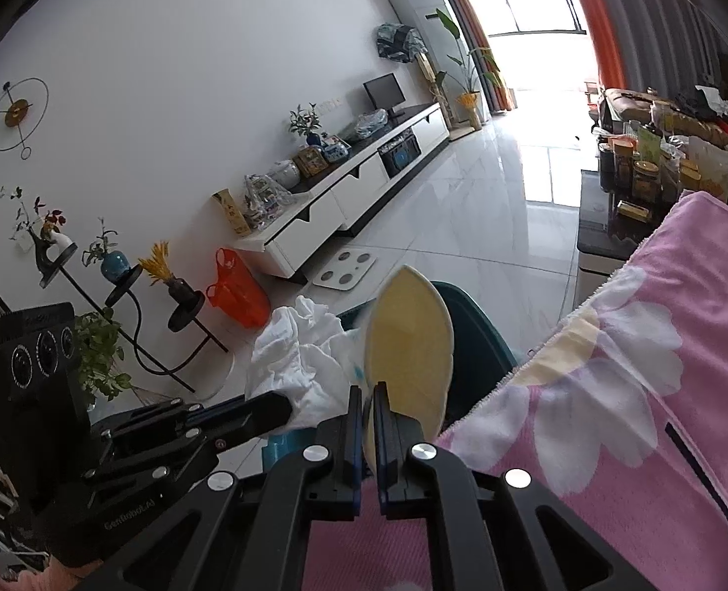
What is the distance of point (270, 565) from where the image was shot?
0.037m

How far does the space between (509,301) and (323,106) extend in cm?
198.3

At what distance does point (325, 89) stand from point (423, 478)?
2.612 meters

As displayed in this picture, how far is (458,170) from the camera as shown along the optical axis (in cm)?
213.6

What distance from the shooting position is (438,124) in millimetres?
2434

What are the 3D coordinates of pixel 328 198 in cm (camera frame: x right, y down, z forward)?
(-21.1, -58.3, 176.2)

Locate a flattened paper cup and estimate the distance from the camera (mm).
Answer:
(407,348), 129 mm

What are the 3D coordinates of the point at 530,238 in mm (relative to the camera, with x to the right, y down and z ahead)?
(835, -303, 1350)

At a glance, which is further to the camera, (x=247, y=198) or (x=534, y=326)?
(x=247, y=198)

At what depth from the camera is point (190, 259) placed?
1.611 metres

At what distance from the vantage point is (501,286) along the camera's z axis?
1224 millimetres

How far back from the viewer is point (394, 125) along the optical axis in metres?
2.097

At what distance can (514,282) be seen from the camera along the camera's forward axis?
47.54 inches

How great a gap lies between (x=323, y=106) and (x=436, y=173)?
1.046 meters

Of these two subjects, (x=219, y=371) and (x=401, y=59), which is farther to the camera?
(x=401, y=59)

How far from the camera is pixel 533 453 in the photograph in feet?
0.347

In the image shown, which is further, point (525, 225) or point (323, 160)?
point (323, 160)

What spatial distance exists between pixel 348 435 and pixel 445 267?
1.427m
